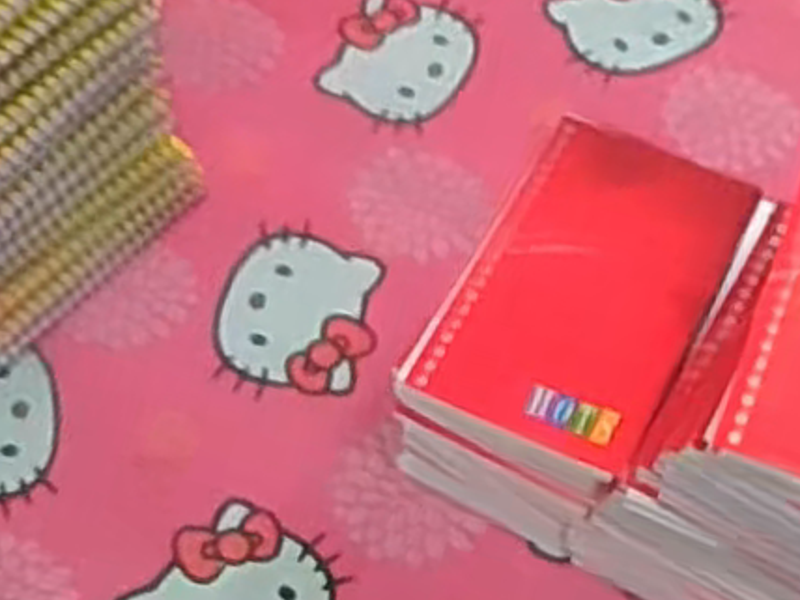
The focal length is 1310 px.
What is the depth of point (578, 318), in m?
0.460
